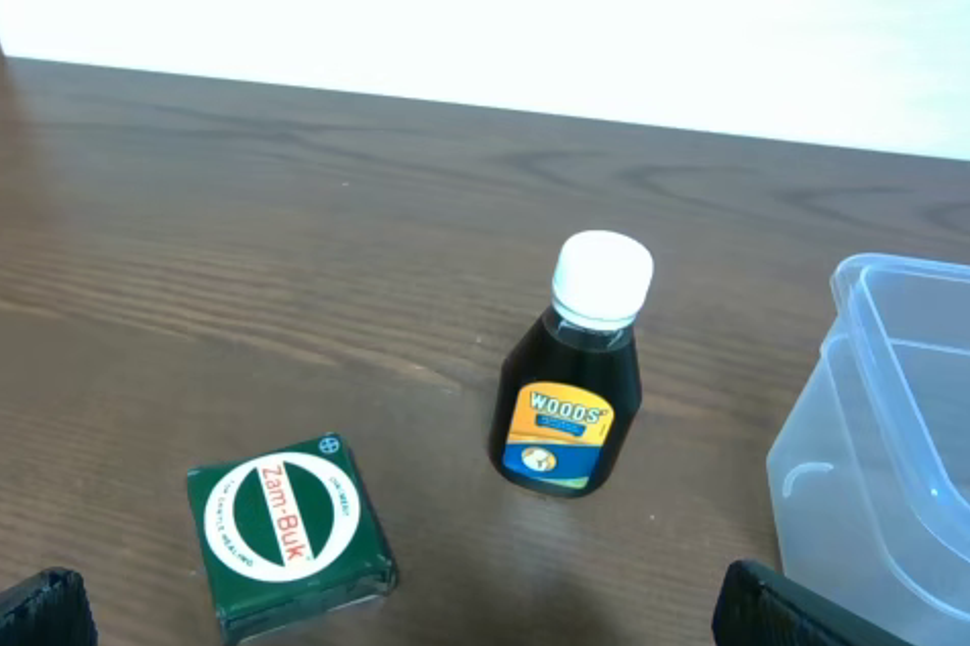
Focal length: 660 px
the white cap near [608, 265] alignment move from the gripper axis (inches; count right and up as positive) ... [2.9, 0.3]
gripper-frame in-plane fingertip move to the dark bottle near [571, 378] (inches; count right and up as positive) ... [2.6, -1.4]
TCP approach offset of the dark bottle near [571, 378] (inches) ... 5.6
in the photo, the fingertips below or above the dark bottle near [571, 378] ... below
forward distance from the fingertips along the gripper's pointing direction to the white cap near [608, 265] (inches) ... 5.4
